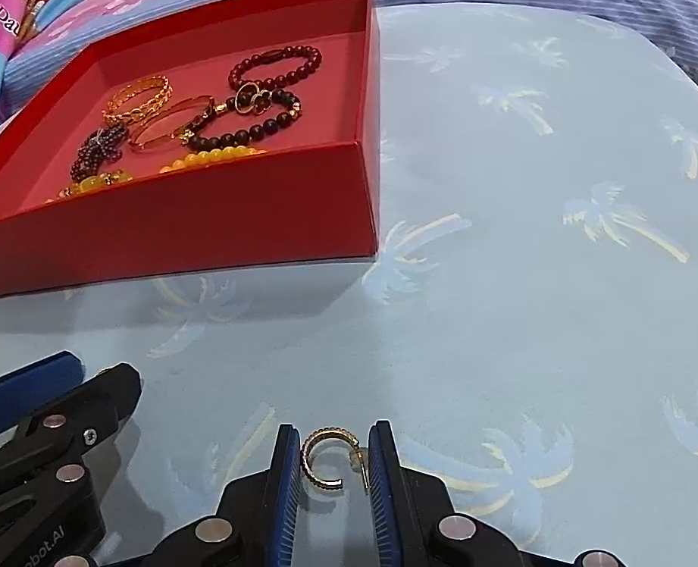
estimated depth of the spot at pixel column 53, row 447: 9 cm
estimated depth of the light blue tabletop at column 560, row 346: 14 cm
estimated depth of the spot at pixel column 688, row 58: 34 cm
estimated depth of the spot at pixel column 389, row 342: 15 cm
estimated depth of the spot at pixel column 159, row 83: 32 cm
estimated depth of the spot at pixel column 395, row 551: 7 cm
